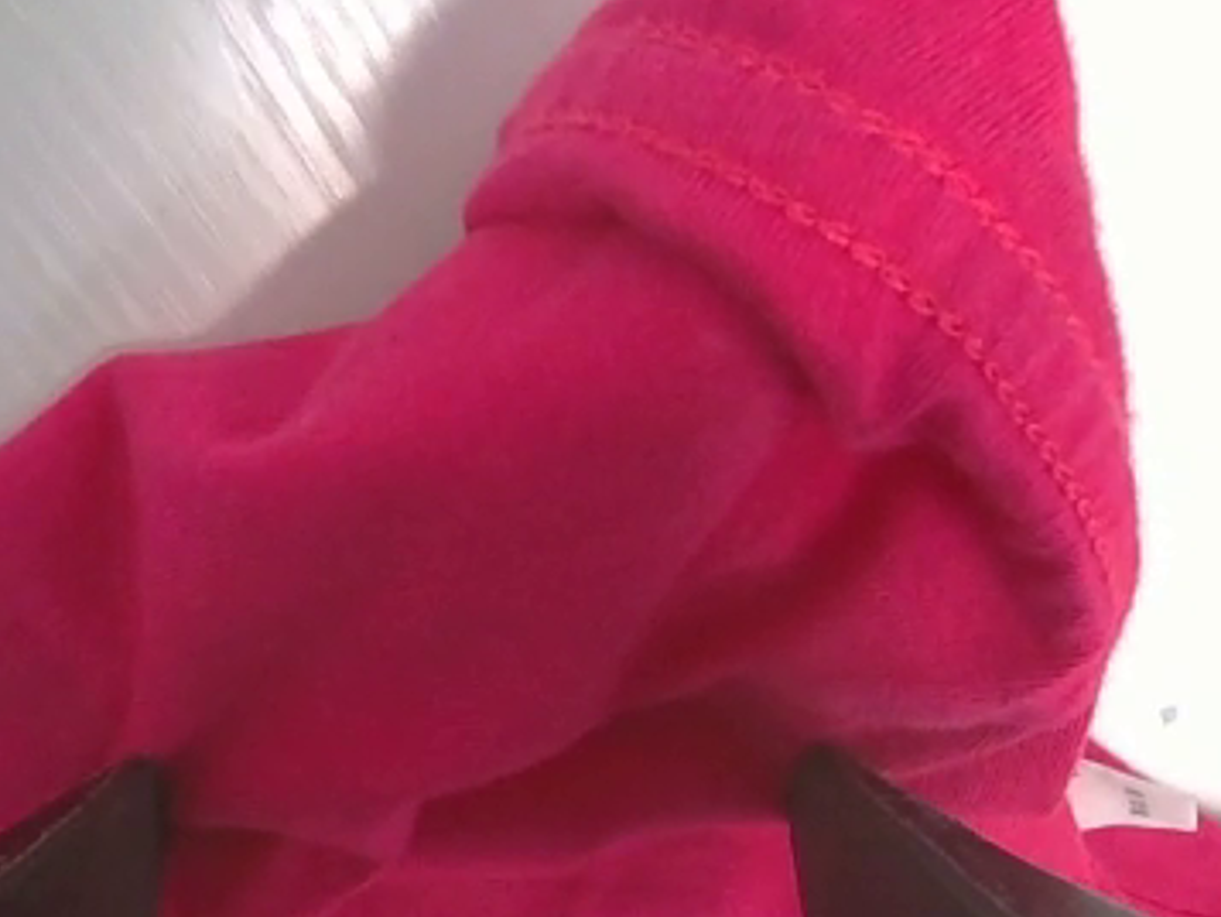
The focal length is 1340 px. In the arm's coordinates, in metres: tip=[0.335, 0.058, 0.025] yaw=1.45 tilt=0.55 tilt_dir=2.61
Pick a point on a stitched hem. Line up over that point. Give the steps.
Stitched hem: at (839, 152)
Where the gripper would land: (473, 768)
Offset right in the picture ≈ 0.026 m
Offset up in the picture ≈ 0.066 m
Picture right, in the arm's axes = (cos(yaw), sin(yaw)) = (cos(1.45), sin(1.45)) = (0.121, 0.993)
Picture up, in the arm's axes = (-sin(yaw), cos(yaw)) = (-0.993, 0.121)
Move = offset right × picture right + offset up × picture up = 0.026 × (0.121, 0.993) + 0.066 × (-0.993, 0.121) = (-0.062, 0.034) m
Goal = tip + move = (0.335, 0.058) + (-0.062, 0.034) = (0.273, 0.092) m
Distance to move = √((-0.062)² + 0.034²) = 0.071 m
Lined up before the move (within 0.02 m)? 0.071 ≥ 0.02, so no
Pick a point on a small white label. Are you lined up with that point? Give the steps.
Small white label: at (1133, 798)
Where the gripper would land: (473, 768)
Offset right in the picture ≈ 0.100 m
Offset up in the picture ≈ -0.025 m
Picture right, in the arm's axes = (cos(yaw), sin(yaw)) = (cos(1.45), sin(1.45)) = (0.121, 0.993)
Picture up, in the arm's axes = (-sin(yaw), cos(yaw)) = (-0.993, 0.121)
Move = offset right × picture right + offset up × picture up = 0.100 × (0.121, 0.993) + (-0.025) × (-0.993, 0.121) = (0.037, 0.096) m
Goal = tip + move = (0.335, 0.058) + (0.037, 0.096) = (0.372, 0.154) m
Distance to move = √(0.037² + 0.096²) = 0.103 m
Lined up (within 0.02 m)? 0.103 ≥ 0.02, so no
